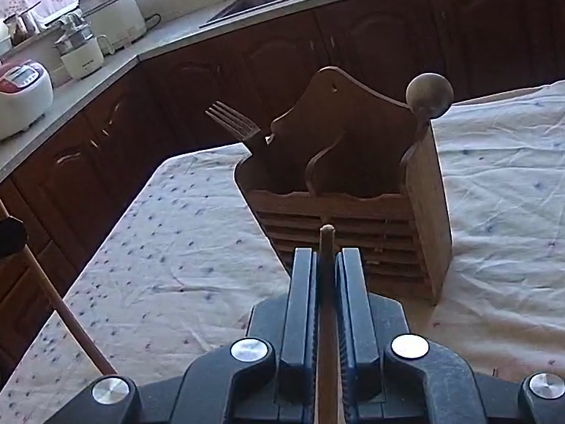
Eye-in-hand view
1. What's farther from the viewpoint: the fork at pixel column 232, row 119 or the spoon at pixel column 427, row 96?
the fork
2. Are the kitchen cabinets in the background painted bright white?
No, the cabinets are dark reddish brown.
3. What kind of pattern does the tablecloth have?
It is pale with small, scattered darker spots.
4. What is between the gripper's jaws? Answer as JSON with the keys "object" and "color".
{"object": "thin rod", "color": "brown"}
